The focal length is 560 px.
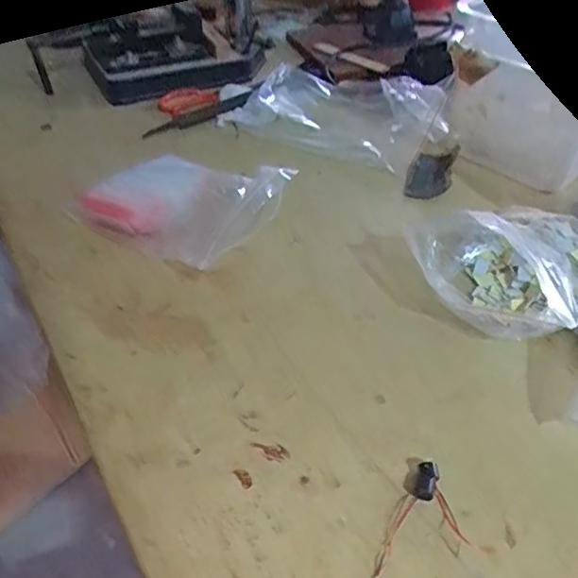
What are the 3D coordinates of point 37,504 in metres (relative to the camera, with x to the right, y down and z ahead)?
(-0.483, 0.414, 1.082)

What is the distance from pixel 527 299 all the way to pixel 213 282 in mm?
258

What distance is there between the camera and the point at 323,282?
48.7 cm

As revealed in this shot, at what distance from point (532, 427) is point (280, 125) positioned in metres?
0.485

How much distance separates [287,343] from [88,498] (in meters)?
0.837

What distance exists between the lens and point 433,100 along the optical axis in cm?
71.1

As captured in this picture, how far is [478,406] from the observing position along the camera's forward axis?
0.393 m

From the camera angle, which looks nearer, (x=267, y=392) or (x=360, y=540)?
(x=360, y=540)

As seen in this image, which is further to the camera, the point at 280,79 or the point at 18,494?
the point at 18,494

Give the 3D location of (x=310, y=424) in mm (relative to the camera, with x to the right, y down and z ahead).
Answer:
(14, 92, 382)

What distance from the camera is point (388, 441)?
37.2 centimetres

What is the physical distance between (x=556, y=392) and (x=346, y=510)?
0.180 m

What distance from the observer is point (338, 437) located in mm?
373

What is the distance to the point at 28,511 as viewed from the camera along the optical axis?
3.551 feet

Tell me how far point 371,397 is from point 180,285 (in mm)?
185

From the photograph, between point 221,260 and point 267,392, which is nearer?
point 267,392

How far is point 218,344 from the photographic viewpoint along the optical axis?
1.445 feet

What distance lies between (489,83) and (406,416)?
0.379 metres

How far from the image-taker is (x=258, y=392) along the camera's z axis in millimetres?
406

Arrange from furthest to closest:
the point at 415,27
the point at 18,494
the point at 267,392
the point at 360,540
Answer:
the point at 18,494, the point at 415,27, the point at 267,392, the point at 360,540

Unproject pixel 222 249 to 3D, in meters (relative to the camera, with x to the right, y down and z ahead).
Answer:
(-0.056, -0.033, 0.475)

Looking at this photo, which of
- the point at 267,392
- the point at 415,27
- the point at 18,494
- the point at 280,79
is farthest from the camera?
the point at 18,494

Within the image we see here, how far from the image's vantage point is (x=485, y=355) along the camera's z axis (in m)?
0.431
